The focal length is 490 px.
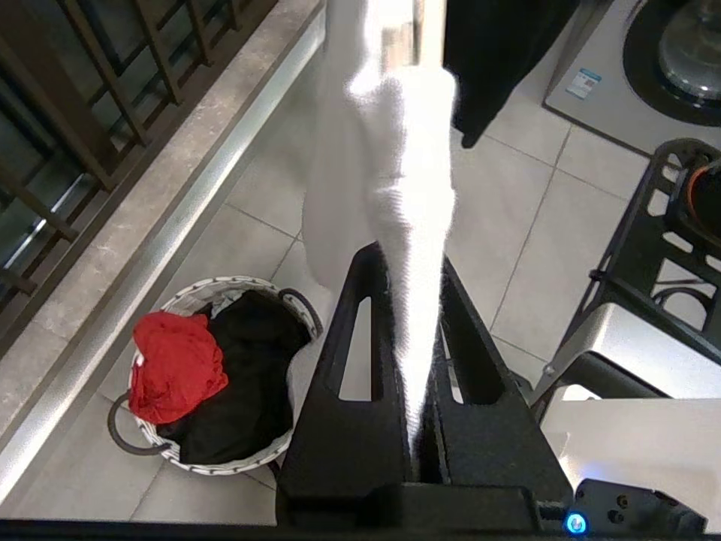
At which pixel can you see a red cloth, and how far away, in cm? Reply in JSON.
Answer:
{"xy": [173, 364], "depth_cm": 87.8}

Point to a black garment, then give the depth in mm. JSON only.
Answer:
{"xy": [249, 375], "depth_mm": 932}

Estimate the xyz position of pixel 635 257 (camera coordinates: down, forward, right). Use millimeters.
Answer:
(-13, 468, 263)

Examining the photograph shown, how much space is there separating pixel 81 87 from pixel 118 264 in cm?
34.9

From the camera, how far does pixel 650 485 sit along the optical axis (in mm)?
267

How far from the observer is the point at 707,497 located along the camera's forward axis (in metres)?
0.229

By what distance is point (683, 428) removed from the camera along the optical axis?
26.5cm

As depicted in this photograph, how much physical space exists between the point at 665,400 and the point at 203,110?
1125 mm

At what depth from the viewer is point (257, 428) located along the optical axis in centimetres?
91.5

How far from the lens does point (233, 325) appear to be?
37.59 inches

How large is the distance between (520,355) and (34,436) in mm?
1196

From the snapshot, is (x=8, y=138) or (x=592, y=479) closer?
(x=592, y=479)

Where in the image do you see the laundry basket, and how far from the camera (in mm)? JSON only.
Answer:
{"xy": [234, 460], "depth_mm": 896}

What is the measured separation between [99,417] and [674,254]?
1264mm

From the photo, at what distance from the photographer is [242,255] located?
137.8 cm

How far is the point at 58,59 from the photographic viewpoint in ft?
2.573

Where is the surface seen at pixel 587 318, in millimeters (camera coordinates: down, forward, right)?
(45, 462, 215)

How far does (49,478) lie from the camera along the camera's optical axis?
1.156 m

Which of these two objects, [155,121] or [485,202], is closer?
[155,121]

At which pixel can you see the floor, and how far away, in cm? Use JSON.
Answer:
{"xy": [550, 248], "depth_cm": 142.3}

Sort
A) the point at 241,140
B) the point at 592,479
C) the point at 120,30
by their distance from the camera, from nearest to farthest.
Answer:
the point at 592,479 → the point at 120,30 → the point at 241,140
